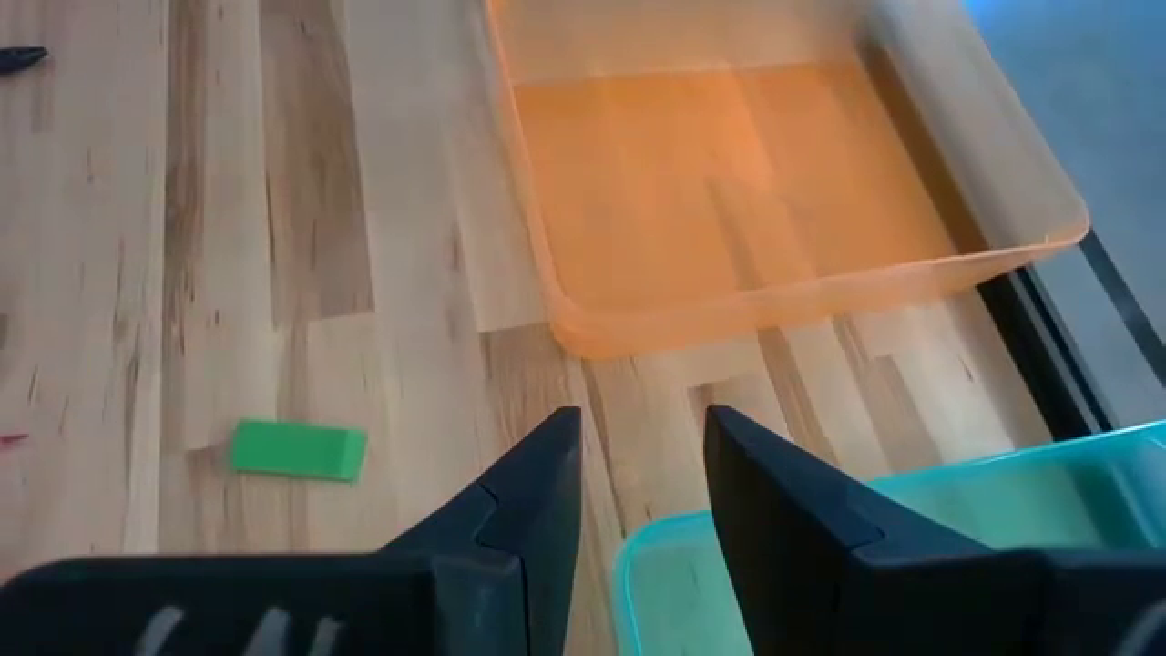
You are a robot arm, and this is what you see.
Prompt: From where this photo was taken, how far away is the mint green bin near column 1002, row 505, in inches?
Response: 11.1 inches

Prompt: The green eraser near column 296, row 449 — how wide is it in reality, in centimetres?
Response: 2.2 centimetres

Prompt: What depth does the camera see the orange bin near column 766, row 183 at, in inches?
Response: 13.3 inches

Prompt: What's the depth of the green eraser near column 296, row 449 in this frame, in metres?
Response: 0.237 metres

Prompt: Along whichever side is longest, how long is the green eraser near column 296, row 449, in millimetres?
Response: 52 millimetres

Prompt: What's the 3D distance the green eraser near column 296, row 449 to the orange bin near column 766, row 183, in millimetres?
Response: 275 millimetres

